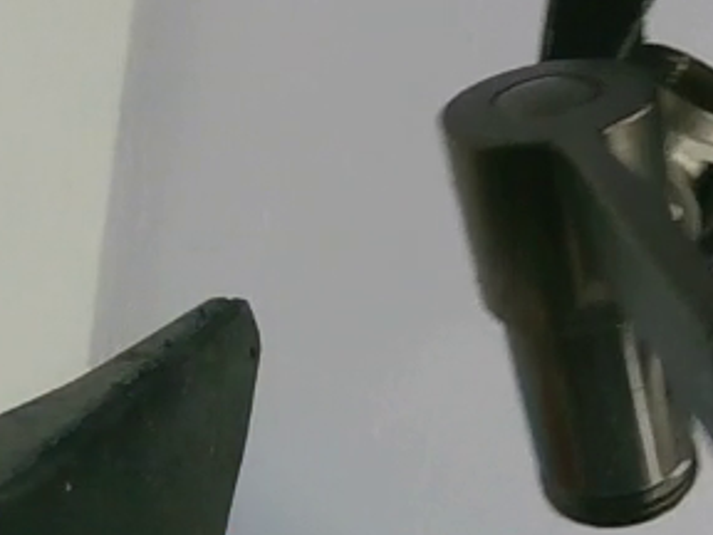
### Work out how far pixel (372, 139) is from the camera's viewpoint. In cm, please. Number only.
76.0

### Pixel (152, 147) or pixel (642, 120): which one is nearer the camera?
pixel (642, 120)

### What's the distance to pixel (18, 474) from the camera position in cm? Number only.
9.1

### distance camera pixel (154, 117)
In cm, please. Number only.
76.4

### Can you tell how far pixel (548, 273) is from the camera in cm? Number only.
14.1

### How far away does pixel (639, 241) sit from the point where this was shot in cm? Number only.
12.0

